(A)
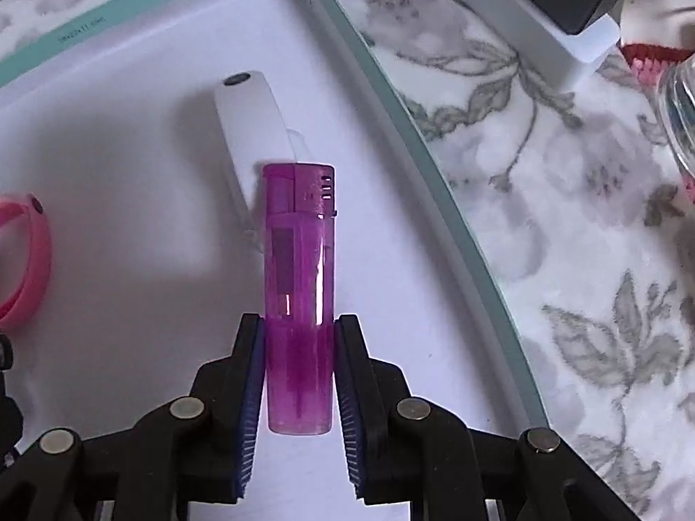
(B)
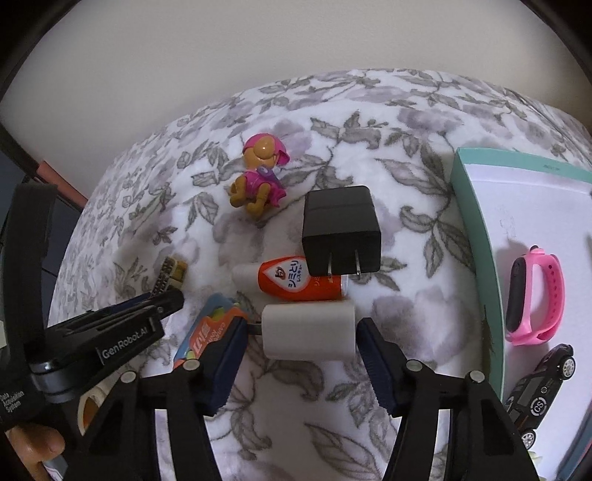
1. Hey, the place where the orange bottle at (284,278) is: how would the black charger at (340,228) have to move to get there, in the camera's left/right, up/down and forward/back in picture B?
left by 0.027 metres / down by 0.025 metres / forward by 0.027 metres
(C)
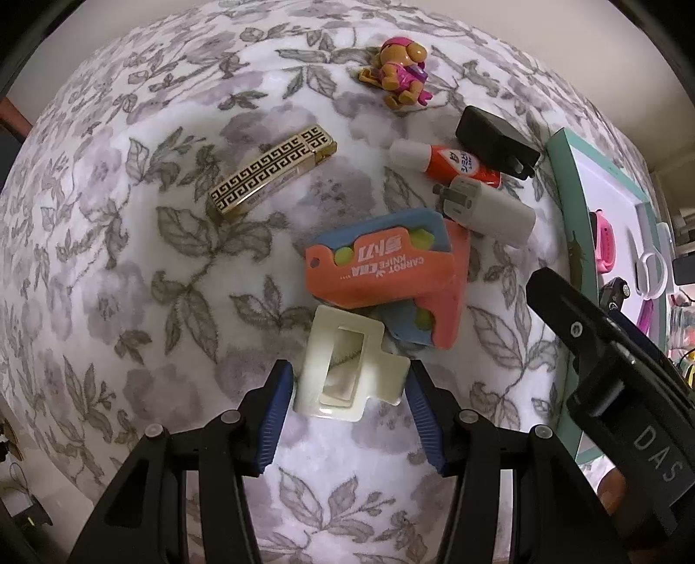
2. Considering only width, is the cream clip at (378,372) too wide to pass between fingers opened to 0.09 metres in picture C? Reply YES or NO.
NO
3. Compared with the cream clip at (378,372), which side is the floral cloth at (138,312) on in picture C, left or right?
left
